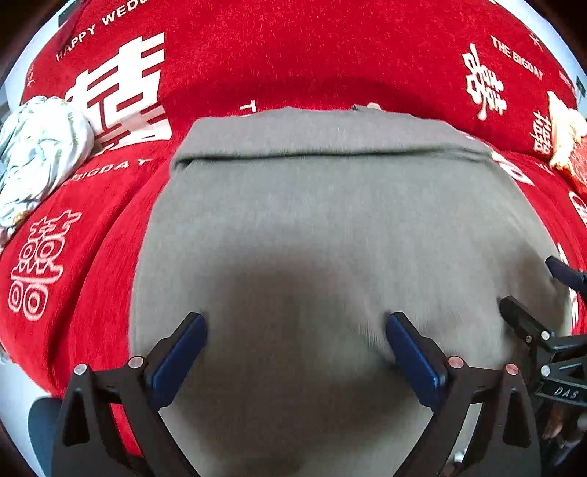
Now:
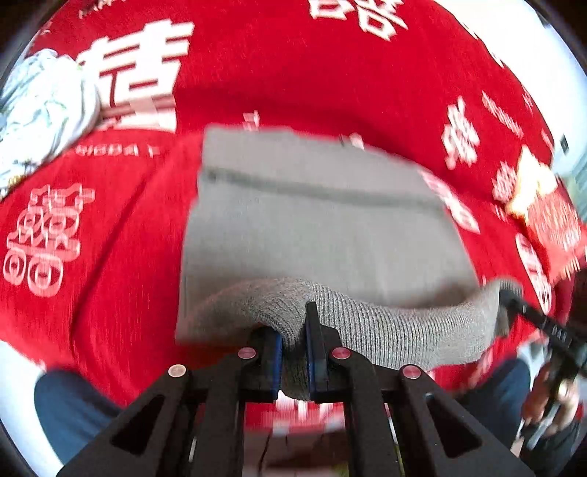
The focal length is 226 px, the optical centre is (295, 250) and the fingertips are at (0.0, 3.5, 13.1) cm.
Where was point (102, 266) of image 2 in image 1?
[80, 281]
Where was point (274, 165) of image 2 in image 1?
[265, 137]
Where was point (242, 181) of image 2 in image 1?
[223, 159]
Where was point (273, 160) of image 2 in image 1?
[263, 133]
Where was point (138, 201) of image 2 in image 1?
[123, 210]
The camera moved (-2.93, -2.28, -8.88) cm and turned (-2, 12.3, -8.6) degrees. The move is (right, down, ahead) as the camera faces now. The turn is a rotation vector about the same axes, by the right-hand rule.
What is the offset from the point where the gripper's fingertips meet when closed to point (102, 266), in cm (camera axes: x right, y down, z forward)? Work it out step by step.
Same point in image 1: (80, 281)
Lens distortion: too large to triangulate
Depth ≈ 18.4 cm
Right of the camera ≈ -21.7 cm
Down from the camera ≈ 1.8 cm
From the fingertips = (right, down, depth) − fingertips = (-21.7, 1.8, 18.4) − (0.0, 3.5, 13.1) = (-21.7, -1.7, 5.3) cm
Is that point where the fingertips would close? no
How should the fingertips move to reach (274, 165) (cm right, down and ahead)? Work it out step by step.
Same point in image 1: (265, 137)
Lens distortion: too large to triangulate
Depth ≈ 31.9 cm
Right of the camera ≈ -3.1 cm
Down from the camera ≈ -12.6 cm
From the fingertips = (right, down, depth) − fingertips = (-3.1, -12.6, 31.9) − (0.0, 3.5, 13.1) = (-3.1, -16.1, 18.8) cm
Is that point where the fingertips would close? no
